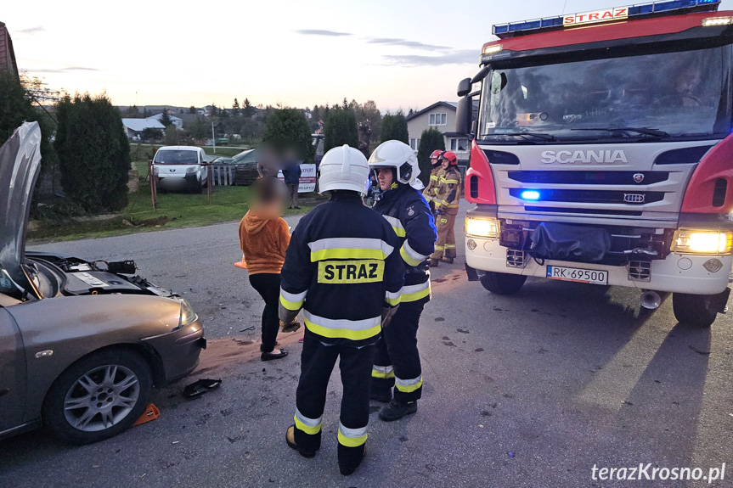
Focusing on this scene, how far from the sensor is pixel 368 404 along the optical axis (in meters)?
2.83

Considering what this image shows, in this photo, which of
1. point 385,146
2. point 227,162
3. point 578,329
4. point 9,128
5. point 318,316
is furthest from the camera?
point 227,162

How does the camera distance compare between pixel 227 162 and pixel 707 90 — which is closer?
pixel 707 90

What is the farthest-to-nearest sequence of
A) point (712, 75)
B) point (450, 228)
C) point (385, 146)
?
point (450, 228) → point (712, 75) → point (385, 146)

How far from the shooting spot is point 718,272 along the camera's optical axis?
4.23 m

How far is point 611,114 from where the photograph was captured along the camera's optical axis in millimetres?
4750

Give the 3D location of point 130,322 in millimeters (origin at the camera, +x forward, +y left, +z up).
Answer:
(3154, 1555, -515)

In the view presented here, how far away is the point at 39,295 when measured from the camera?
9.69 ft

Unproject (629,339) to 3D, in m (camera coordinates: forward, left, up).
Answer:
(5.03, -2.76, -1.00)

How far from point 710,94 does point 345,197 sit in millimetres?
3787

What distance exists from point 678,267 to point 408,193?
276 cm

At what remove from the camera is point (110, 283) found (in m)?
3.70

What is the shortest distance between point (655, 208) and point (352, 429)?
3.45 metres

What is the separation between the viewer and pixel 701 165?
4.17 m

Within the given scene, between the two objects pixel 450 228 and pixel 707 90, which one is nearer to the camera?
pixel 707 90

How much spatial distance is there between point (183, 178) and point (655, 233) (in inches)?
599

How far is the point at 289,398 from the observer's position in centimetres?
371

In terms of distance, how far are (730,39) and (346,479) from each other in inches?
194

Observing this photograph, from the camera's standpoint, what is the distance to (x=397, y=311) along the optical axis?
3.42 metres

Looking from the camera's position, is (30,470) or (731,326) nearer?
(30,470)

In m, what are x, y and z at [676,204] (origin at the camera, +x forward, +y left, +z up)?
(4.30, -2.78, 0.36)

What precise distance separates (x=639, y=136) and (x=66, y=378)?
4955mm

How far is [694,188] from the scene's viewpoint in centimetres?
421
